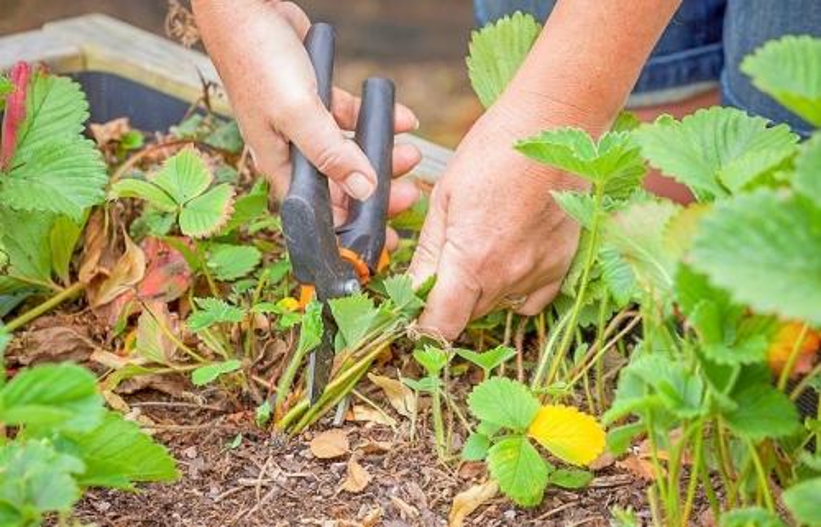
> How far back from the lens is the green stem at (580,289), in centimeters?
approx. 103.5 cm
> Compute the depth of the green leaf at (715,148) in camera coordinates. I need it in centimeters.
approx. 89.9 cm
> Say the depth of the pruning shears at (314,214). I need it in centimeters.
approx. 104.2 cm
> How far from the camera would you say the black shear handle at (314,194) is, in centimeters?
approx. 106.8 cm
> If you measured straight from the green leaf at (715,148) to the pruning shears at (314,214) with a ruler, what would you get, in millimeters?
approx. 230 mm
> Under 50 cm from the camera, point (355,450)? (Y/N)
N
